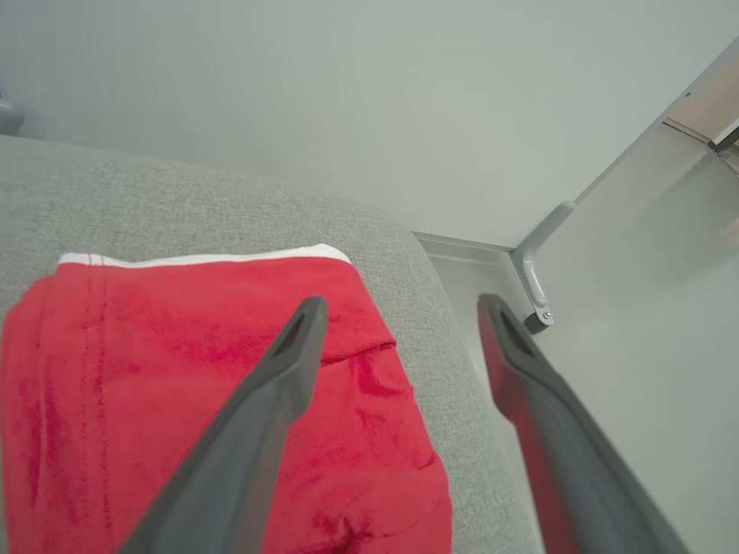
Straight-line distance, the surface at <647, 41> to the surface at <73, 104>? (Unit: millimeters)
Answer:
Looks like 654 mm.
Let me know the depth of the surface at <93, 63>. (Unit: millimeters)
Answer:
Its depth is about 380 mm.
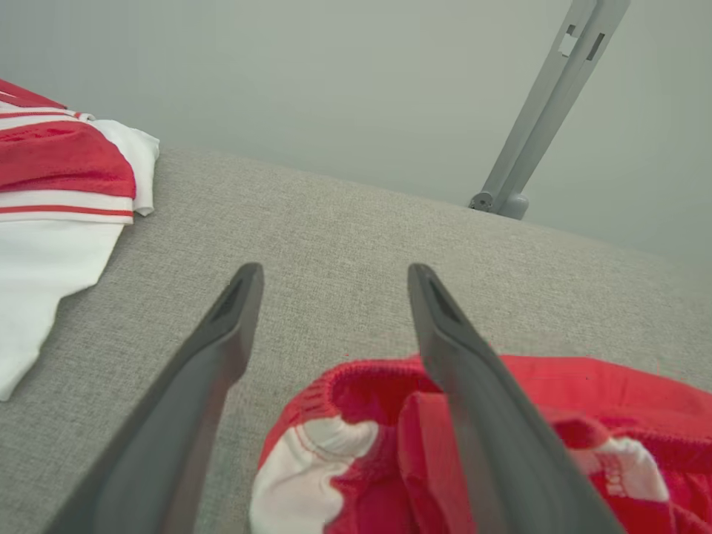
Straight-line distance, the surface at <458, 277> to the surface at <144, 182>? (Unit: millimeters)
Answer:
Looks like 210 mm.
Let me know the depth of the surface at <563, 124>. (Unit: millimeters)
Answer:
Its depth is about 505 mm.
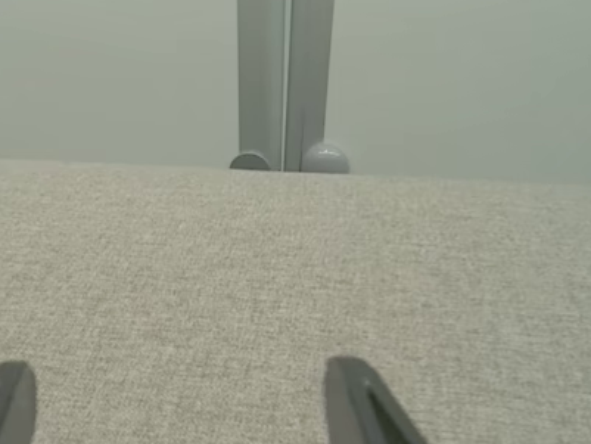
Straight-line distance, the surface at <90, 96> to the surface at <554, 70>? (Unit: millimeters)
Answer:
Looks like 317 mm.
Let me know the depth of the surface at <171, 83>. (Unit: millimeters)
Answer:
Its depth is about 539 mm.
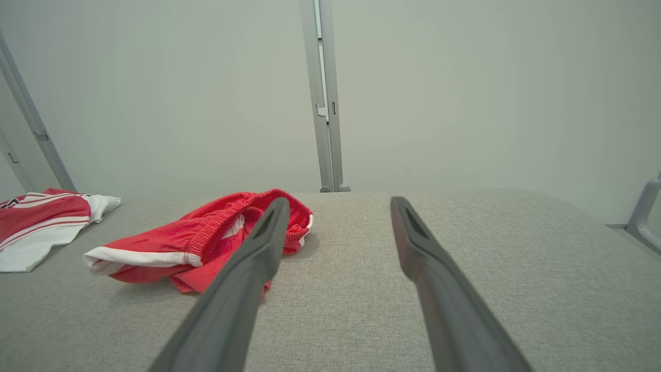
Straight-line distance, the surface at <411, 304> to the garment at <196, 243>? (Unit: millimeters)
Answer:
Looks like 231 mm.
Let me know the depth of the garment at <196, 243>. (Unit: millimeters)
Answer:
Its depth is about 272 mm.
